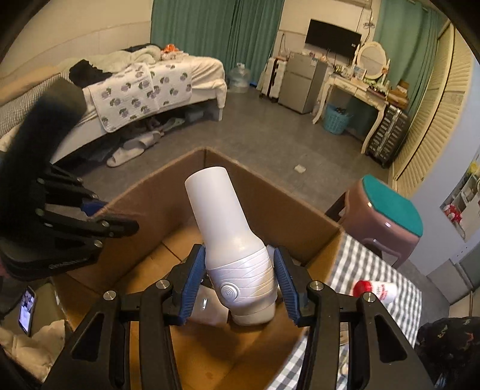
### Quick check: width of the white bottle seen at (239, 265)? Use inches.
1.4 in

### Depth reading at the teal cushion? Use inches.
18.2 in

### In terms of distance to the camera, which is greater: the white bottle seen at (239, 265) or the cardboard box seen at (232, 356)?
the cardboard box

